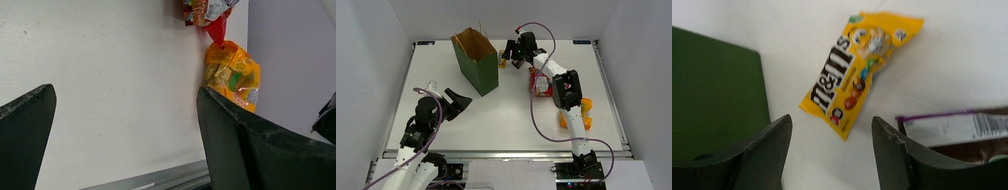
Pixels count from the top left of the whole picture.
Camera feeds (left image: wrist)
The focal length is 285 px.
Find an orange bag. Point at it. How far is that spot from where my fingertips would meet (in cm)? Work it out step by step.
Where the fingertips would meet: at (124, 91), depth ≈ 14.9 cm
Orange bag: at (234, 74), depth ≈ 60.4 cm
Forward = object depth - fingertip depth = 60.4 - 14.9 = 45.5 cm
Right of the fingertips ≈ 21.8 cm
Down from the fingertips ≈ 1.7 cm
Distance = √(forward² + right² + down²) = √(45.5² + 21.8² + 1.7²) = 50.5 cm
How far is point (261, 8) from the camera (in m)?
0.858
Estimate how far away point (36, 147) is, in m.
0.126
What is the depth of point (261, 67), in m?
0.840
